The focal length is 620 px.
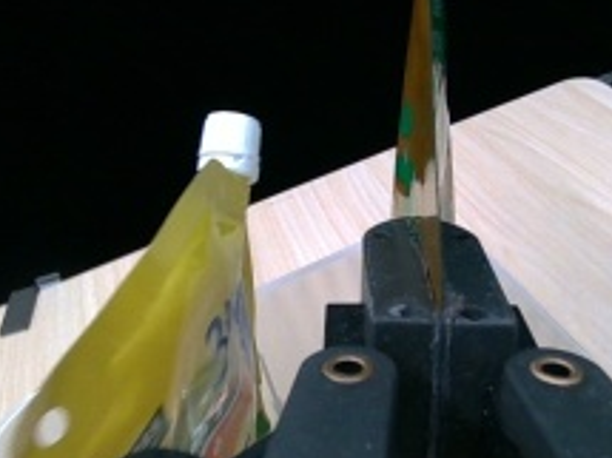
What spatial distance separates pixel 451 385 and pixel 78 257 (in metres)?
1.022

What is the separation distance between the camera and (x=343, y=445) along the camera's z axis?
0.059m

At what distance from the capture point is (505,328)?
0.252 ft

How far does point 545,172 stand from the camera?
0.457 m

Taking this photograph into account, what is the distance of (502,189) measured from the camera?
45.4cm

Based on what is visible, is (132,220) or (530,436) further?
(132,220)

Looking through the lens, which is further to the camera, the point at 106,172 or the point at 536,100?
the point at 106,172

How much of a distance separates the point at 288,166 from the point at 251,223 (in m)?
0.560

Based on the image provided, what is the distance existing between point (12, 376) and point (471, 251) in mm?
416

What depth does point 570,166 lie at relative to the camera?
0.453m

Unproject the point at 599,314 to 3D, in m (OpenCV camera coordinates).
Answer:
(0.172, 0.050, 0.351)

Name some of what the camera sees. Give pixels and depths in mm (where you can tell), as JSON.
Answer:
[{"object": "white cap", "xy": [229, 143], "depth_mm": 211}, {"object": "bag", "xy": [422, 95]}]

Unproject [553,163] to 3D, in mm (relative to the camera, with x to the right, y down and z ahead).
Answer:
(190, -50, 460)

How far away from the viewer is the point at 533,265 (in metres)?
0.390

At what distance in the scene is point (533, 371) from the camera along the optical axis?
2.74 inches

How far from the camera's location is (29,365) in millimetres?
438

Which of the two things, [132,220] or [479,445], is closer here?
[479,445]

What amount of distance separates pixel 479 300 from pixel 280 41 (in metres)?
0.878
